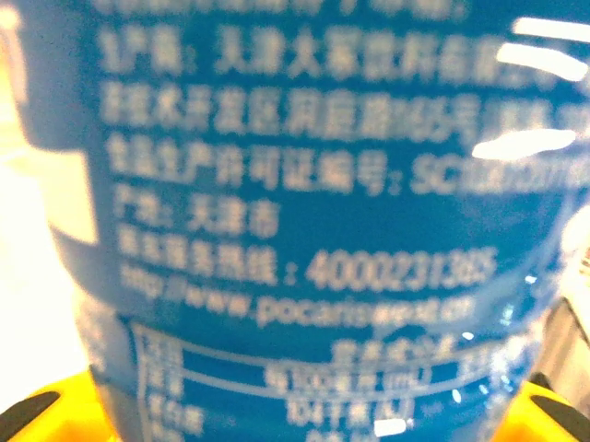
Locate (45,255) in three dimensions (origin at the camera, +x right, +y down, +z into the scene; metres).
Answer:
(-0.156, 0.020, 0.230)

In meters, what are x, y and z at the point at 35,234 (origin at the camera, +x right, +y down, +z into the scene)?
(-0.163, 0.007, 0.231)

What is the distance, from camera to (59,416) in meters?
0.064

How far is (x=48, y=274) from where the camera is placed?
22.8 centimetres

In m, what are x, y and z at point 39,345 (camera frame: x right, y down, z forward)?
(-0.149, 0.073, 0.214)

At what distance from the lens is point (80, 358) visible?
224 millimetres

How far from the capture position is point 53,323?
8.73 inches

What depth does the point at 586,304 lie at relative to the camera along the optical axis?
2.104 feet

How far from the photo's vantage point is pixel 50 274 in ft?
0.750

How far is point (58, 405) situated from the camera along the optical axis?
66mm

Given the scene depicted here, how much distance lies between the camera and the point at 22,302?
21.6 centimetres

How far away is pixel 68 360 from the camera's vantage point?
220 millimetres
